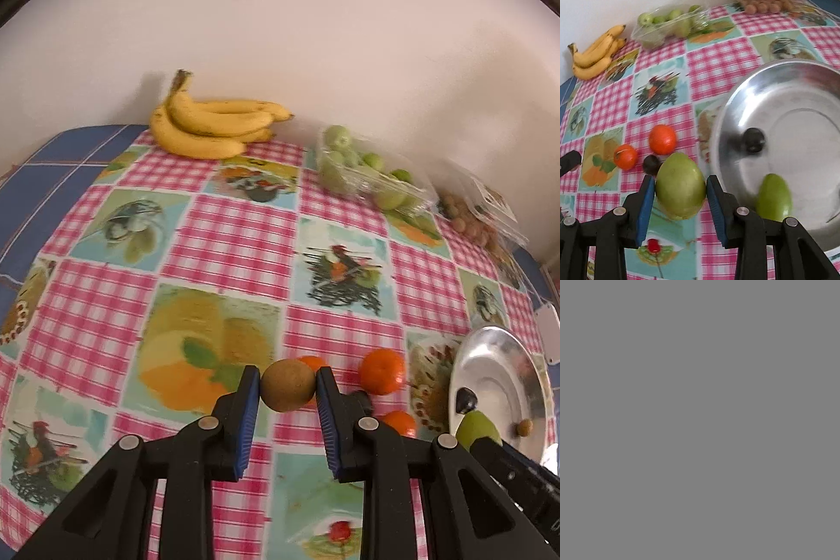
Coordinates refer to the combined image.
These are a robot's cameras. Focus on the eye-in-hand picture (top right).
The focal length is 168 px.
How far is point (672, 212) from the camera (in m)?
0.109
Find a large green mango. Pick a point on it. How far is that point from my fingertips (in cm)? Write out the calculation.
Where the fingertips would meet: pixel (680, 183), depth ~ 12.9 cm
Large green mango: pixel (680, 185), depth ~ 10.9 cm
Ahead = object depth - fingertip depth = 10.9 - 12.9 = -2.0 cm
Right of the fingertips ~ 0.0 cm
Down from the fingertips ~ -0.4 cm
Distance = sqrt(ahead**2 + right**2 + down**2) = sqrt((-2.0)**2 + 0.0**2 + (-0.4)**2) = 2.0 cm
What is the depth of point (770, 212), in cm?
12.2
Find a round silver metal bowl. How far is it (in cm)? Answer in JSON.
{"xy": [816, 77], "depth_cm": 15.8}
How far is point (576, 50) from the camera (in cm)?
41.5
